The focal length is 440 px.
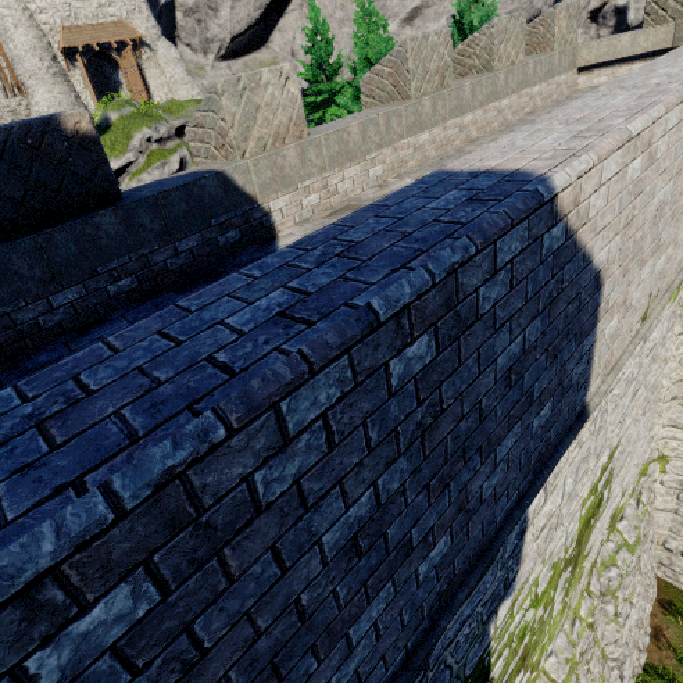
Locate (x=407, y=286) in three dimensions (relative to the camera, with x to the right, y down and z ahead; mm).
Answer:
(273, -240, 1925)

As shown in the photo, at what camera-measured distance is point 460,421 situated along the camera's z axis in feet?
8.59

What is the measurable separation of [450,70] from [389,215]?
7544 mm

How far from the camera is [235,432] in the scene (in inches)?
55.6

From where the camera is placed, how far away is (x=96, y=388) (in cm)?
159

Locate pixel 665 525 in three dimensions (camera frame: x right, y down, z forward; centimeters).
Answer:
(978, 555, 1475)

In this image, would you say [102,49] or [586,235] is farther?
[102,49]

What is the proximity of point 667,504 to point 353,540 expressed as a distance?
15.9 m

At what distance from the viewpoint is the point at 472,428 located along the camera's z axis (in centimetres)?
277

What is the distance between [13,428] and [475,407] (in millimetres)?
2295

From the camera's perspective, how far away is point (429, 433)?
239 centimetres

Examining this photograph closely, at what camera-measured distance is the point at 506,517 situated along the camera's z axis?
3.70 meters

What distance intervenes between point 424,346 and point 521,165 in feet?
5.80

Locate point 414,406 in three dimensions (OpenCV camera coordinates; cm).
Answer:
(34, 31, 220)

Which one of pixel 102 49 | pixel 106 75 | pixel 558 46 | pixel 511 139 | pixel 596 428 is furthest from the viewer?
pixel 106 75

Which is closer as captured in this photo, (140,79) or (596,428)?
(596,428)

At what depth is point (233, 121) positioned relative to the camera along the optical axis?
557 centimetres

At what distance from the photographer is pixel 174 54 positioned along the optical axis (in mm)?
32103

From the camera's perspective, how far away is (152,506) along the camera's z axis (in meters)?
1.26

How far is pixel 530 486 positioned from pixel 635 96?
12.5ft

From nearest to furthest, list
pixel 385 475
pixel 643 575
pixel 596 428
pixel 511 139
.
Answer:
1. pixel 385 475
2. pixel 511 139
3. pixel 596 428
4. pixel 643 575

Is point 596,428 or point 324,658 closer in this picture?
point 324,658

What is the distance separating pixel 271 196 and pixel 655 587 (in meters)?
17.3
